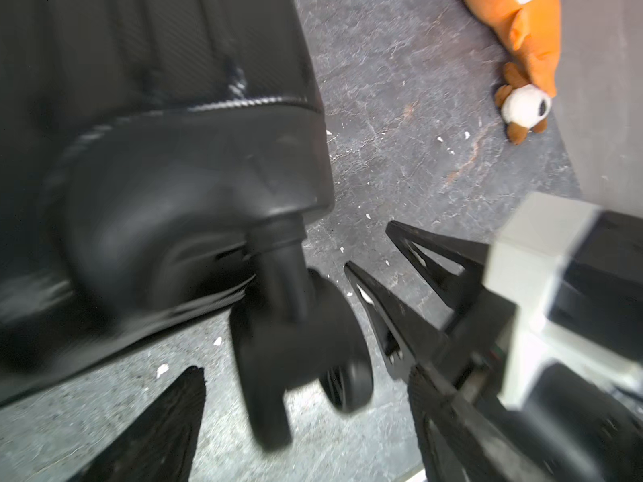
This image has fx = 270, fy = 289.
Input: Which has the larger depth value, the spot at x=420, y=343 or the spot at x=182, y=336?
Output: The spot at x=182, y=336
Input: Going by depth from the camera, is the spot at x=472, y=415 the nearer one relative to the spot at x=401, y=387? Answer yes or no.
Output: Yes
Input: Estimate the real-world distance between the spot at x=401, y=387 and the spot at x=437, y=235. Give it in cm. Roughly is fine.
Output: Roughly 21cm
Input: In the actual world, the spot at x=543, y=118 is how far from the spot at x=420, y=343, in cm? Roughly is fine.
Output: Roughly 46cm
